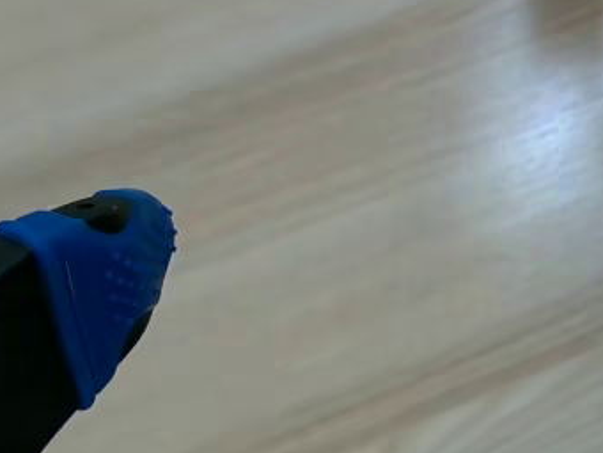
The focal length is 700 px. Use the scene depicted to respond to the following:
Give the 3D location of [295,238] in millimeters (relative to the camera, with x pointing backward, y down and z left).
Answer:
(-282, 5, 2)

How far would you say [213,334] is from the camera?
27.6 cm

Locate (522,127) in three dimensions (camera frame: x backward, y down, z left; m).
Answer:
(-0.277, -0.041, -0.091)

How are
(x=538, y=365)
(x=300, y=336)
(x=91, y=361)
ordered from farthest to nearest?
1. (x=300, y=336)
2. (x=538, y=365)
3. (x=91, y=361)

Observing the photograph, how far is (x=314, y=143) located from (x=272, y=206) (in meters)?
0.03

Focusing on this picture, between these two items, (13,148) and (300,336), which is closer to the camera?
(300,336)

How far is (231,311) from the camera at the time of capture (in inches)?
10.92

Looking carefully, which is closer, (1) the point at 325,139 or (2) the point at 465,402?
(2) the point at 465,402

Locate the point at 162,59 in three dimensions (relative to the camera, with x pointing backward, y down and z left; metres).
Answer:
(-0.327, -0.077, 0.063)

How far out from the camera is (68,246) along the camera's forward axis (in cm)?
9.2

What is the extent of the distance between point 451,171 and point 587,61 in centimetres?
7.7

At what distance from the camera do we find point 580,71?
0.28m

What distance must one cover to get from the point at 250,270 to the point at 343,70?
0.318 feet

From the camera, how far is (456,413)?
0.24 metres

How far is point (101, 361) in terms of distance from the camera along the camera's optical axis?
102mm

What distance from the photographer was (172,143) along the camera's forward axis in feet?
1.02

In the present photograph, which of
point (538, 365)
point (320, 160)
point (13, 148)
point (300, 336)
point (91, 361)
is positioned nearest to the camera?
point (91, 361)

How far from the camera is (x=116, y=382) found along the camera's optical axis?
0.28 m

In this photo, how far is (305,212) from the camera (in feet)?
0.94

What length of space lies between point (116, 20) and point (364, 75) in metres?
0.13

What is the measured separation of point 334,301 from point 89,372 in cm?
17.5

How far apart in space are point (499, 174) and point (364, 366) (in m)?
0.09

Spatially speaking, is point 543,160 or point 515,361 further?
point 543,160
